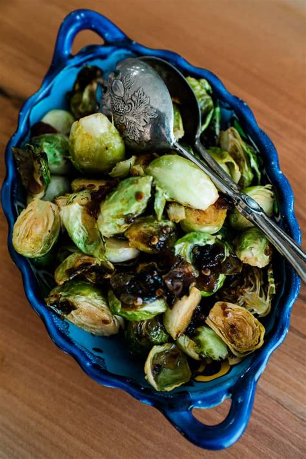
- Where along the depth axis is the green vegetable at pixel (84, 308), counting from the camera?
- 34.6 cm
- What's the real length of the halved brussels sprout at pixel (83, 227), longest dimension?
- 4.3 cm
- How long is the green vegetable at pixel (84, 308), measured along its longest visible side?
- 4.0 cm
- Can you tell how far the dish handle at pixel (221, 429) is from the camera?
- 32.0 cm
- Guess how far the halved brussels sprout at pixel (83, 227) is from the lens.
- 34.5 cm
